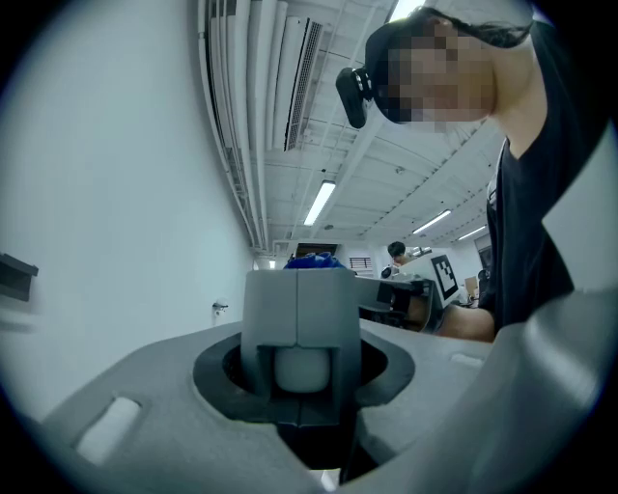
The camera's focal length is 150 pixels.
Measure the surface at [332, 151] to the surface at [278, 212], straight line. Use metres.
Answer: That's roughly 1.668 m.
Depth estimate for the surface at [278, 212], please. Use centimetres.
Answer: Depth: 298.6 cm.
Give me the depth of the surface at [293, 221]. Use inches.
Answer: Maybe 131.8 in.
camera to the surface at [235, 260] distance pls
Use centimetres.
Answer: Looks like 239.6 cm.
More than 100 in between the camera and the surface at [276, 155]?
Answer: no
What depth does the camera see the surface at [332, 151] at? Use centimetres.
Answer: The depth is 169.3 cm.
